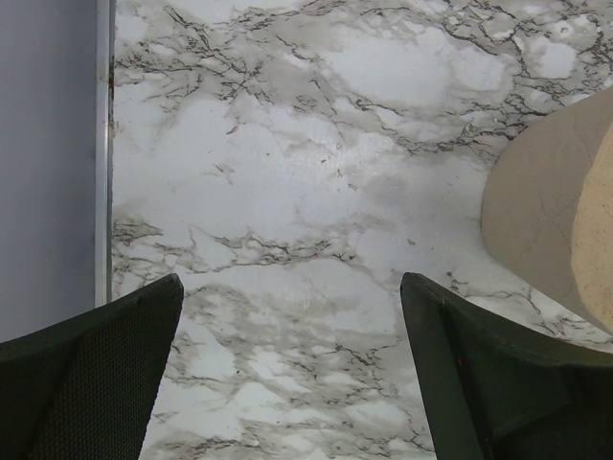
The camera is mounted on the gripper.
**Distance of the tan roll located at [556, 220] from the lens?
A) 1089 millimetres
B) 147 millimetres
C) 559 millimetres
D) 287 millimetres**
B

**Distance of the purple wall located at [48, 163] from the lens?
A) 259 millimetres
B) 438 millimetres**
A

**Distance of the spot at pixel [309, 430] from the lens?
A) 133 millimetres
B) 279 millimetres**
B

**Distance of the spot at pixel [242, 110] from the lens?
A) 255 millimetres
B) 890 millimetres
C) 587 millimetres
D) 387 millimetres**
A

